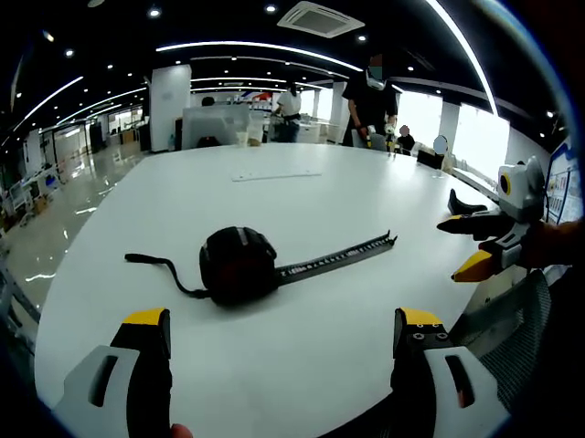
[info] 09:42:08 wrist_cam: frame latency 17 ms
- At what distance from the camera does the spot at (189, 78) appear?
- around 351.7 cm
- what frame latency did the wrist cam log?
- 17 ms
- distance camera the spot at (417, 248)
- around 33.9 cm
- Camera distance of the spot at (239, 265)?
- around 18.3 cm
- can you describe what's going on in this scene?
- a black tape measure with some of its tape pulled out lies on a white table, in front of a gripper with yellow-tipped fingers. another yellow-tipped gripper is off to the right. behind the table is a big office-like room with a dark ceiling, bright windows and a few people.
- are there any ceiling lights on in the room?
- yes, several lights on the dark ceiling are lit.
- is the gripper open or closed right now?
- the gripper is open, with its two fingers spread apart.
